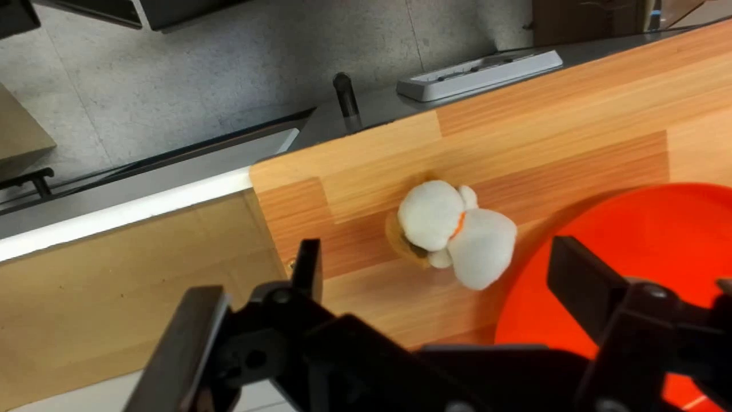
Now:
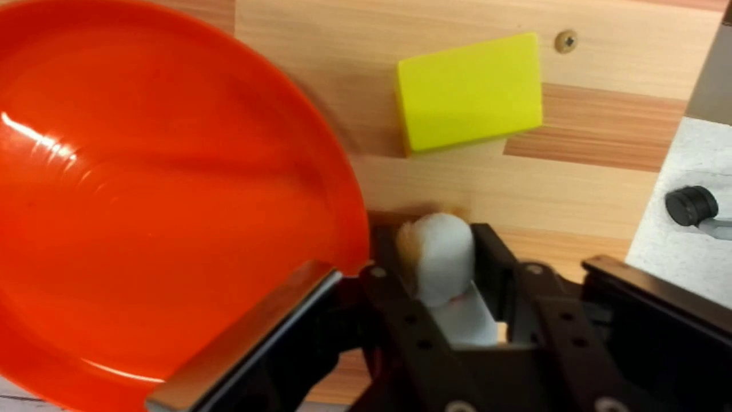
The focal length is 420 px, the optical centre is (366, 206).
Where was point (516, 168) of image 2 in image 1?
out of view
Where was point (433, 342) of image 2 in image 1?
on the gripper
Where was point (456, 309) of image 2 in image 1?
out of view
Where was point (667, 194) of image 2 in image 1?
out of view
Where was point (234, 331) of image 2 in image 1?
on the gripper
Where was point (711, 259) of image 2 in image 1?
out of view
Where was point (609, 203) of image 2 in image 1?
out of view
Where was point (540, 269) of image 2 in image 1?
on the gripper
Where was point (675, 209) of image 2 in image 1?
out of view
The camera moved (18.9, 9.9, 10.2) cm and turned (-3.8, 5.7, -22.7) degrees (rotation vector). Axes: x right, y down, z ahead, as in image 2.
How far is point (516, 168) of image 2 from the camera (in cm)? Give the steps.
Match in image 1: out of view, so can't triangulate
Depth ≈ 16.6 cm
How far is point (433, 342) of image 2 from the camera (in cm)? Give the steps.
Match in image 1: it moves with the camera, so can't triangulate
Depth ≈ 8.7 cm
